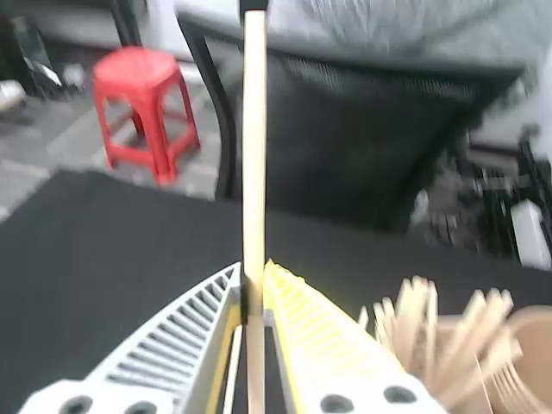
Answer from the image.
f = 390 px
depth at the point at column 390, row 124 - 0.58 m
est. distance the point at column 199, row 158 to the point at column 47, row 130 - 0.69 m
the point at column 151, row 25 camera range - 1.92 m
